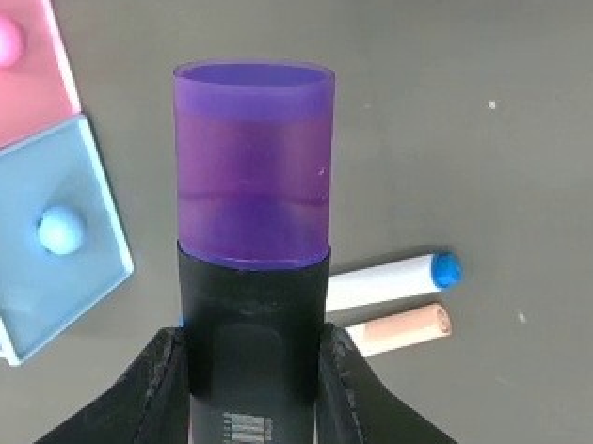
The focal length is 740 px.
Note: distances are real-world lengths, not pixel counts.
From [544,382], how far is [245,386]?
0.524ft

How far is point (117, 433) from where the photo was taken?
0.089 m

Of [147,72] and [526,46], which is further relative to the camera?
[147,72]

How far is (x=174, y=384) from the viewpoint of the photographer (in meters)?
0.112

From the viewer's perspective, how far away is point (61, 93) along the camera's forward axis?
0.977ft

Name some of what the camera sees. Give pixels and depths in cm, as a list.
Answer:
- marker (253, 202): 11.6 cm

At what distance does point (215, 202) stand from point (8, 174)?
176 mm

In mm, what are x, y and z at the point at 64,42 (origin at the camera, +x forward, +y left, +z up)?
(297, 95, 73)

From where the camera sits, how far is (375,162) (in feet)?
0.847

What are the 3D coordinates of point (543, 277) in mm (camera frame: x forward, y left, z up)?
(248, -81, -19)

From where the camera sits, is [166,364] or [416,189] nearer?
[166,364]

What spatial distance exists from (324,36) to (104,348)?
7.55 inches

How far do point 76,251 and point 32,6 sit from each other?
0.321 ft

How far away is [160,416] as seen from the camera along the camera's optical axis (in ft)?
0.317

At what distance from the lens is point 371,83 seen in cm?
24.9

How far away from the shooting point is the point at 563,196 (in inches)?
9.28

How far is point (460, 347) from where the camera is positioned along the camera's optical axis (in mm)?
270

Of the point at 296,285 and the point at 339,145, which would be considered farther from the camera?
the point at 339,145
